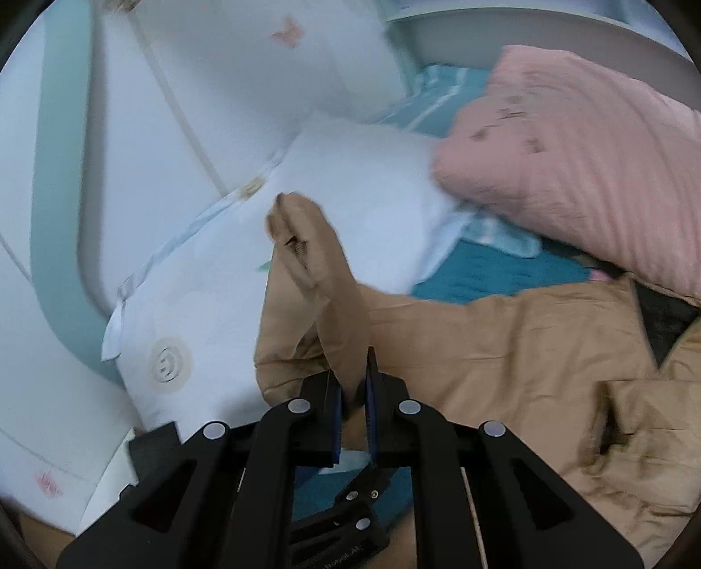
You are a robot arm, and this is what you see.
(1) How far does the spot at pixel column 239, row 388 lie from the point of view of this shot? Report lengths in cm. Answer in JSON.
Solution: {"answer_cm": 29}
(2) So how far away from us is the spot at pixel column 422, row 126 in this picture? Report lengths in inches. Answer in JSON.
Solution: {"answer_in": 22}
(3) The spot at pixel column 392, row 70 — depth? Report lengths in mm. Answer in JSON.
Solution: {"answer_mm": 690}
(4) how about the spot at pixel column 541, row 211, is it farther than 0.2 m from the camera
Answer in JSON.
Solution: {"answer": true}
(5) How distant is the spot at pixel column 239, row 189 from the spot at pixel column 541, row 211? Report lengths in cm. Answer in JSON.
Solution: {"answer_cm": 53}
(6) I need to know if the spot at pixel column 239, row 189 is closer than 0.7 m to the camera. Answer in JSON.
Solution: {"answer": true}
